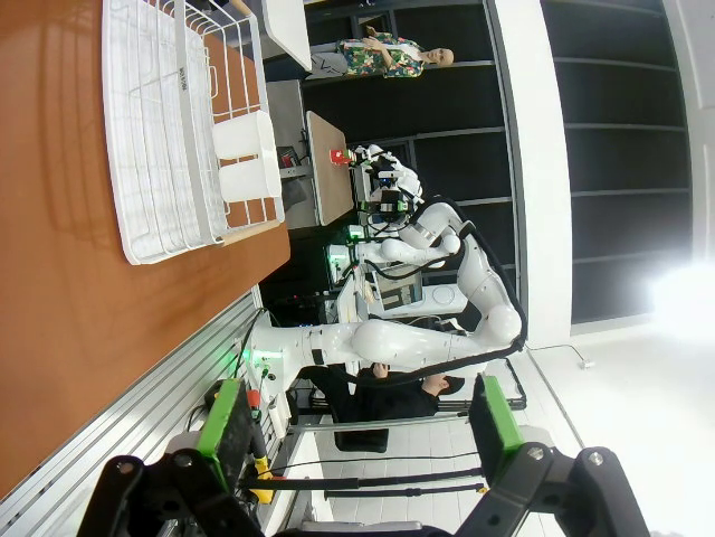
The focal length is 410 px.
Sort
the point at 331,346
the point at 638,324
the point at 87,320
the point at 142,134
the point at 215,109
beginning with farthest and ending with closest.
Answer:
the point at 638,324, the point at 331,346, the point at 215,109, the point at 142,134, the point at 87,320

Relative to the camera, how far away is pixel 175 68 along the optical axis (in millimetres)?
603

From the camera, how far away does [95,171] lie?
1.391 ft

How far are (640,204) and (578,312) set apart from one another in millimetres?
1566

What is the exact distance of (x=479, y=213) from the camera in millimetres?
4437

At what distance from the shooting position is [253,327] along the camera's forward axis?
3.544 feet

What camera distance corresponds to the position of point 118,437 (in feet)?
1.62

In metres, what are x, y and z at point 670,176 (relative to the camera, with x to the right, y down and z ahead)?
(3.892, -1.226, 3.844)

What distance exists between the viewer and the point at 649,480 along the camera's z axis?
6.629ft

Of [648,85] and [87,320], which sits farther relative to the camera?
[648,85]

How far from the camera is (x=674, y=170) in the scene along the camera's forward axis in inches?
150.21

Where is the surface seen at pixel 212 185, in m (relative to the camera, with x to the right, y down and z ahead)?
(-0.267, -0.167, 0.708)

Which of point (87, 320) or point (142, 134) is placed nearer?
point (87, 320)

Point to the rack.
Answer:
(180, 124)

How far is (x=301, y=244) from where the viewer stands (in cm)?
227.9

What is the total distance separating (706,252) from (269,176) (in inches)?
208.71

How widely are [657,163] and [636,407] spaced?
295.9 cm

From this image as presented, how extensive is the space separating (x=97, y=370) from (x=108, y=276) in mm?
118
